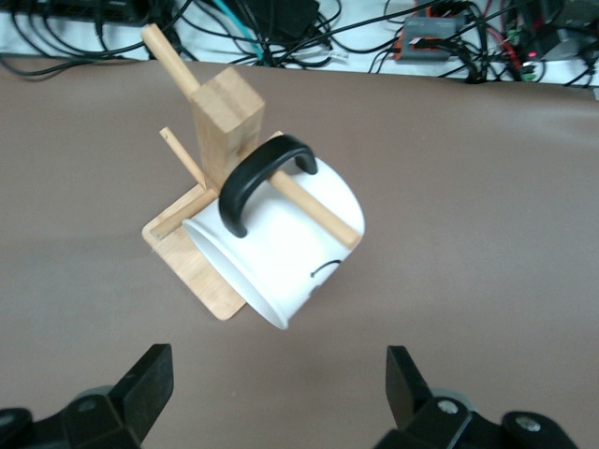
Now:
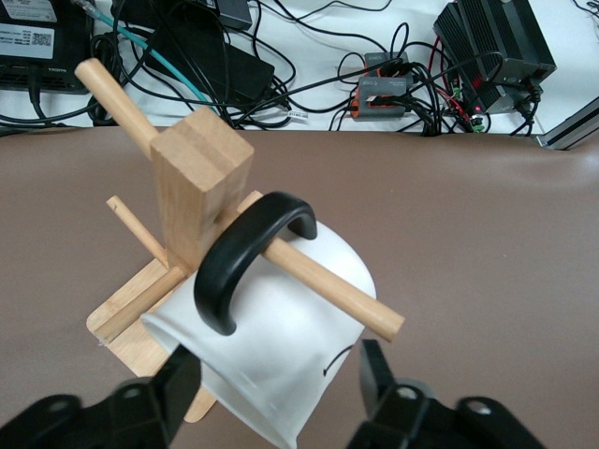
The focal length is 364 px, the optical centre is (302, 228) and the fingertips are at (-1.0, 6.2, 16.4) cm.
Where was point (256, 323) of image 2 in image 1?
[263, 232]
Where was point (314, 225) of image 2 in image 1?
[314, 164]
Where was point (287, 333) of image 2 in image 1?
[285, 242]
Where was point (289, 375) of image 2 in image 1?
[284, 271]
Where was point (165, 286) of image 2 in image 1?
[202, 203]
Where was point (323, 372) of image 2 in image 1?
[310, 274]
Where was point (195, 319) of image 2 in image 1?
[219, 224]
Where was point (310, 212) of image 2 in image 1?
[309, 153]
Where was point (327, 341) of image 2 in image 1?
[316, 252]
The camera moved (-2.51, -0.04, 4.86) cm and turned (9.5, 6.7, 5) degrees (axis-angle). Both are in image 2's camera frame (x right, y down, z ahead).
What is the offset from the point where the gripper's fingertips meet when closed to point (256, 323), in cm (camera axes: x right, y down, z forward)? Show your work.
Match in image 1: (263, 232)
Lens distortion: small
With the camera's turn undone = (263, 232) rotated by (-9.5, -6.7, -5) degrees = (221, 299)
Disparity in x = 221 − 256 = -35 px
Pixels from centre = 221 − 302 = -81 px
Depth = (focal length × move right − pixels from centre × move ahead) ÷ disparity = (364 × (-2.51) − (-81) × 4.86) ÷ (-35) = (-913.64 − (-393.66)) ÷ (-35) = -519.98 ÷ (-35) = 14.9 cm
Right of the camera = (x − centre x) × depth ÷ focal length = (256 − 302) × 14.9 ÷ 364 = -1.9 cm
Down from the camera = (y − centre y) × depth ÷ focal length = (323 − 228) × 14.9 ÷ 364 = 3.9 cm
Offset = (right, down, depth) − fingertips = (-1.9, 3.9, 14.9) − (-1.0, 6.2, 16.4) = (-0.9, -2.3, -1.5) cm
Would the fingertips close on that exact spot? no
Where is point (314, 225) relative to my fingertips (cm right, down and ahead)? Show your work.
Match in image 1: (314, 164)
Lens distortion: small
With the camera's turn undone = (314, 164) rotated by (-9.5, -6.7, -5) degrees = (269, 226)
Disparity in x = 269 − 314 = -45 px
Pixels from centre = 269 − 302 = -33 px
Depth = (focal length × move right − pixels from centre × move ahead) ÷ disparity = (364 × (-2.51) − (-33) × 4.86) ÷ (-45) = (-913.64 − (-160.38)) ÷ (-45) = -753.26 ÷ (-45) = 16.7 cm
Right of the camera = (x − centre x) × depth ÷ focal length = (314 − 302) × 16.7 ÷ 364 = 0.6 cm
Down from the camera = (y − centre y) × depth ÷ focal length = (225 − 228) × 16.7 ÷ 364 = -0.1 cm
Offset = (right, down, depth) − fingertips = (0.6, -0.1, 16.7) − (-1.0, 6.2, 16.4) = (1.6, -6.3, 0.3) cm
Would the fingertips close on that exact spot? no
